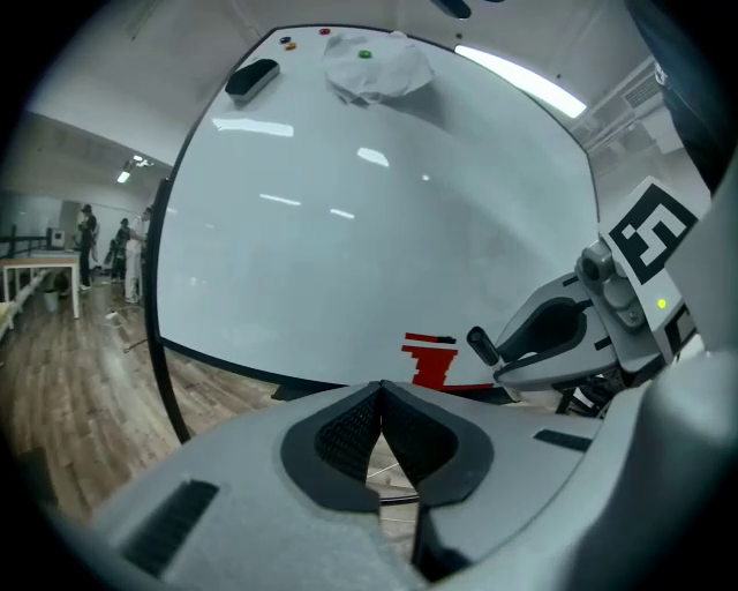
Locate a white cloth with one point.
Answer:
(375, 65)

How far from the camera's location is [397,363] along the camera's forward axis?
26.8 centimetres

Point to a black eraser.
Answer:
[251, 77]

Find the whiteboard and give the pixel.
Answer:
(379, 208)

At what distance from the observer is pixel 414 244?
0.252 m

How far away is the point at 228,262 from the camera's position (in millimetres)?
225

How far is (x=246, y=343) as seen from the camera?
0.793ft

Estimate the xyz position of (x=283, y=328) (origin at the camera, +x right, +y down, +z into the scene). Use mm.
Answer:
(-138, 51, 246)

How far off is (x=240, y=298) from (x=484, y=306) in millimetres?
405

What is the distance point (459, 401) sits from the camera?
7.3cm

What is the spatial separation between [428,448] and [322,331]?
0.217m

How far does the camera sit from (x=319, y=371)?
0.258m

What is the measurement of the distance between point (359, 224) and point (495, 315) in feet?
0.926

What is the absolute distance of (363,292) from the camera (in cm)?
25.2

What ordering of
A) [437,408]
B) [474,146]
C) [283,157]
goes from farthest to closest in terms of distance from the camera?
[474,146]
[283,157]
[437,408]

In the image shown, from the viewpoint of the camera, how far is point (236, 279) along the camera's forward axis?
230mm

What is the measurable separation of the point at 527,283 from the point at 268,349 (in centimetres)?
49.0

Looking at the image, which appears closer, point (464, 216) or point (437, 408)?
point (437, 408)

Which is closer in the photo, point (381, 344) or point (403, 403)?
point (403, 403)

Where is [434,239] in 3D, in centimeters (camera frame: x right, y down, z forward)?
(9.3, -8.6, 25.5)
